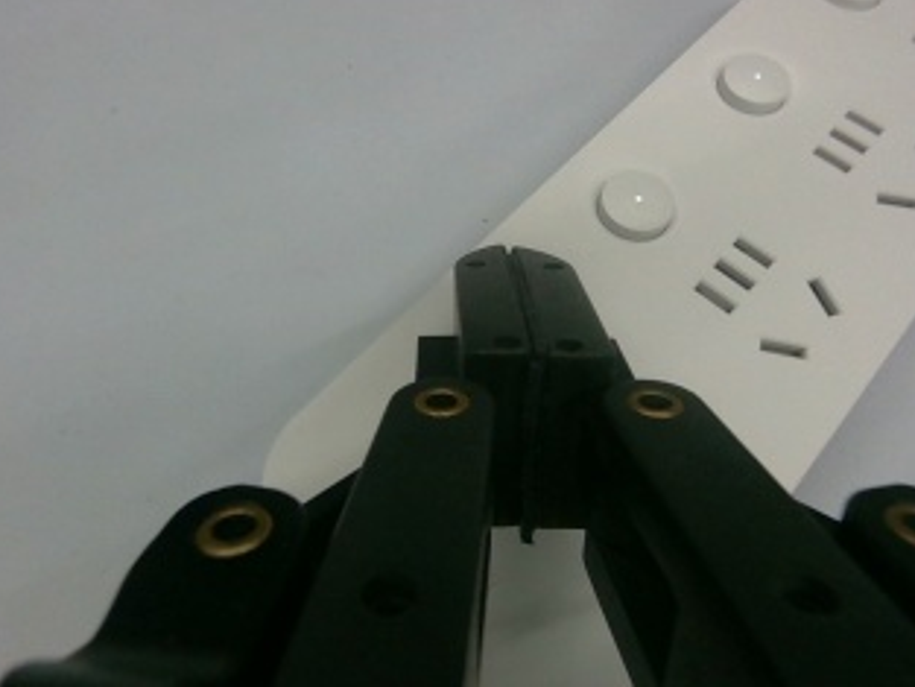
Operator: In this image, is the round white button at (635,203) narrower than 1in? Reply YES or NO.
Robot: YES
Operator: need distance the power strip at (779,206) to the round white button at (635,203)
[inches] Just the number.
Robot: 1.1
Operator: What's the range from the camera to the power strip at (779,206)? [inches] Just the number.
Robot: 4.8
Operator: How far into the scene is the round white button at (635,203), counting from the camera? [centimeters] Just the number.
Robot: 12.1
